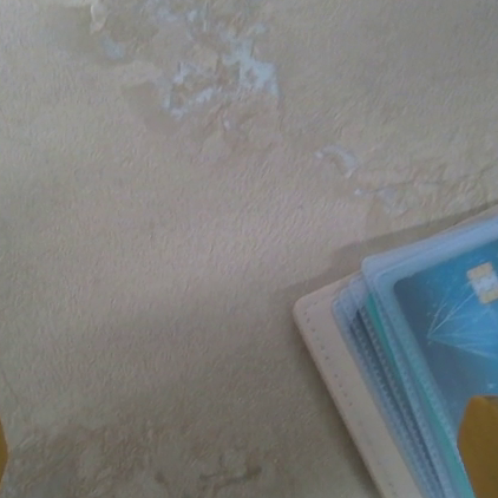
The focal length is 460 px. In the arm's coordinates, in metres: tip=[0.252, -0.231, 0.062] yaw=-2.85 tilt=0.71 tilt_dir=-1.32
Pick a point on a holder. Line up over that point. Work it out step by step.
Holder: at (391, 381)
Going straight down, the gripper lands at: (220, 404)
Gap right in the image ~ 0.050 m
Gap up in the image ~ 0.007 m
Image right, in the arm's axes = (cos(yaw), sin(yaw)) = (cos(-2.85), sin(-2.85)) = (-0.958, -0.287)
Image up, in the arm's axes = (-sin(yaw), cos(yaw)) = (0.287, -0.958)
Move = gap right * image right + gap up * image up = 0.050 * (-0.958, -0.287) + 0.007 * (0.287, -0.958) = (-0.046, -0.021) m
Goal = tip + move = (0.252, -0.231) + (-0.046, -0.021) = (0.206, -0.252) m
Distance to move = sqrt((-0.046)**2 + (-0.021)**2) = 0.051 m
Lined up before the move (within 0.02 m)? 0.051 >= 0.02, so no
